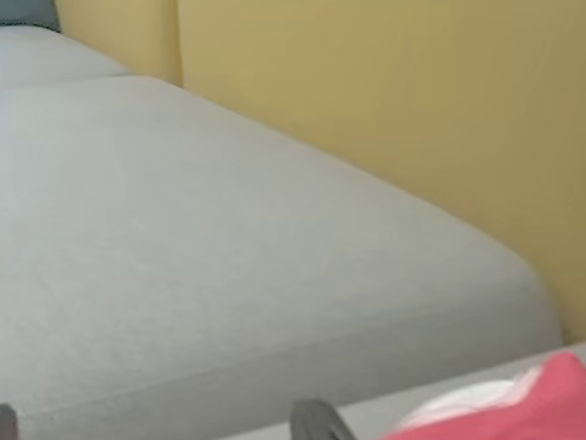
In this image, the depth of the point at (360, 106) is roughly 954 mm.
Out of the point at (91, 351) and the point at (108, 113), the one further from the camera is the point at (108, 113).
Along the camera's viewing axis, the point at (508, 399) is 364 mm out.
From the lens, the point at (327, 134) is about 1028 mm away.
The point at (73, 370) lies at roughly 471 mm from the camera.
